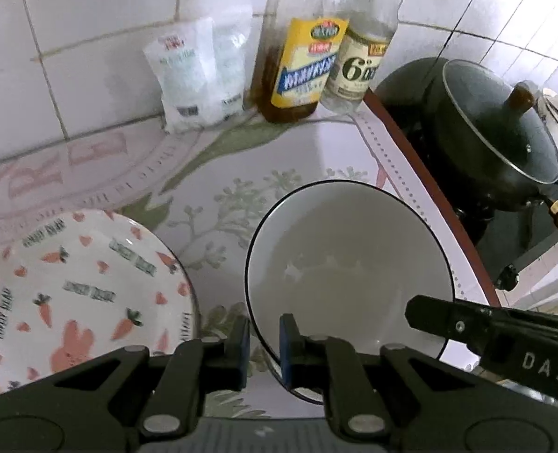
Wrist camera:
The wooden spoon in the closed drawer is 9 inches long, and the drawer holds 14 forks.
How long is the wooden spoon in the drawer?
The wooden spoon is 9 inches long.
what depth is the white bowl at pixel (x=352, y=280) at
about 19.9 centimeters
How far back from the lens is the carrot-and-rabbit plate at pixel (x=85, y=289)?
about 27.9 centimeters
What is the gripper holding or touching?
A white bowl
I'd like to know the distance between the oil bottle at pixel (x=300, y=46) and the white bowl at pixel (x=352, y=280).
about 26.8 centimeters
Tell me which of the dark lidded pot at pixel (x=491, y=131) and the white bag at pixel (x=197, y=74) sits nearer to the lens.
the white bag
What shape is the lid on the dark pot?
Round
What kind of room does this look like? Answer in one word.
Kitchen
